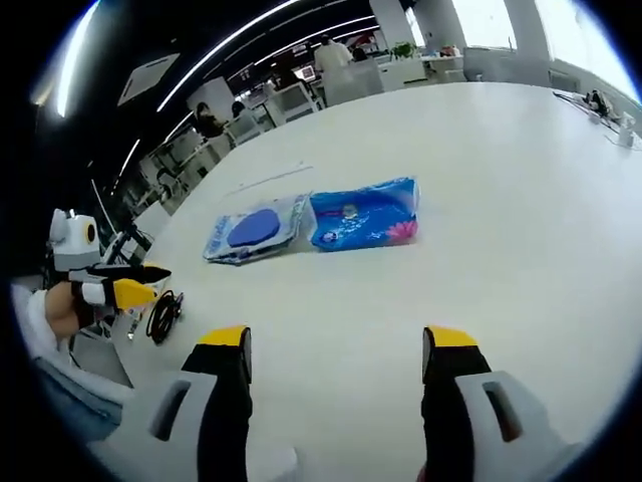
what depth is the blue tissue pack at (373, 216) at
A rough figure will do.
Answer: Depth: 10 in.
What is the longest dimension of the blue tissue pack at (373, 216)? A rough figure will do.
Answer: It's 5 in long.
